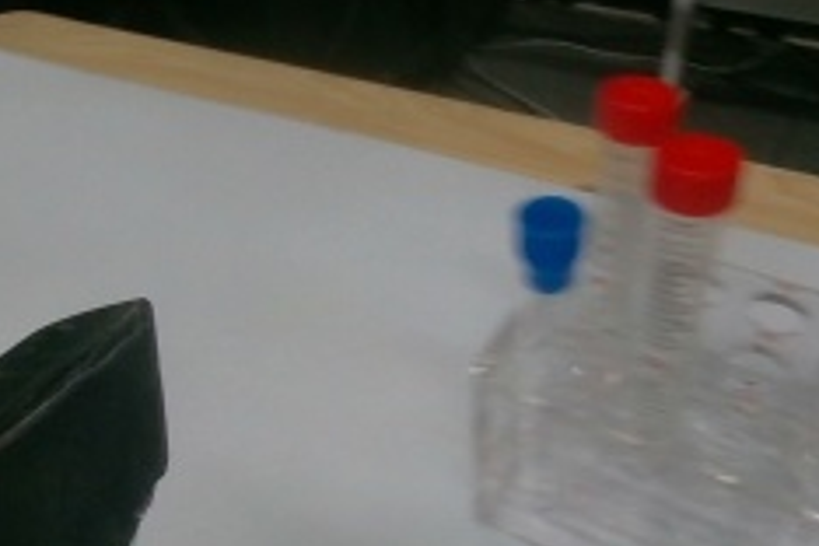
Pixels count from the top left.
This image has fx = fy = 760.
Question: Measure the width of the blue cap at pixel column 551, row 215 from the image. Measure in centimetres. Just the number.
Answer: 1.3

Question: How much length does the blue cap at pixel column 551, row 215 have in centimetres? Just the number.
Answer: 2.2

